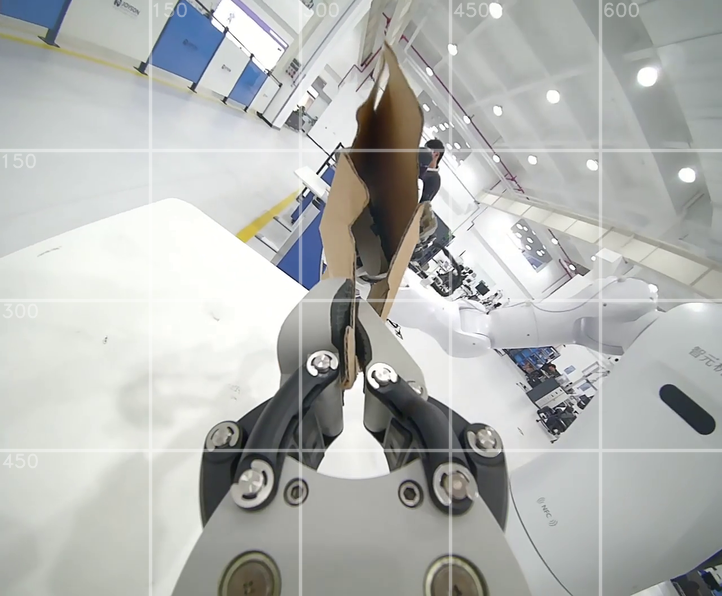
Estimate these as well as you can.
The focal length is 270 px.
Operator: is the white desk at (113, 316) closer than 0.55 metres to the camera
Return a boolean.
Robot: true
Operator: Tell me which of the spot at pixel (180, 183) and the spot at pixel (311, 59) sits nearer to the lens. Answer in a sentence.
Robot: The spot at pixel (180, 183) is nearer the lens.
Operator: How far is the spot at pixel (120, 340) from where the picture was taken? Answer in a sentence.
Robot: I'd say 0.31 metres.
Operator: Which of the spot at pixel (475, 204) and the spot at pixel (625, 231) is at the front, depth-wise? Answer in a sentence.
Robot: The spot at pixel (625, 231) sits closer.
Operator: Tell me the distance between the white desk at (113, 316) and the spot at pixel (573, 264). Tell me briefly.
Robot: Around 7.91 metres, point to point.
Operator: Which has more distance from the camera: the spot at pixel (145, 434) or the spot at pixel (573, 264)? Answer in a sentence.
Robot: The farther one is the spot at pixel (573, 264).
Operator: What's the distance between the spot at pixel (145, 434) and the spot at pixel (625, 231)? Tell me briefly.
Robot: Estimated: 7.04 metres.
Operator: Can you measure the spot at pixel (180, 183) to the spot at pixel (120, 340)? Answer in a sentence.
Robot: It's about 2.31 metres.
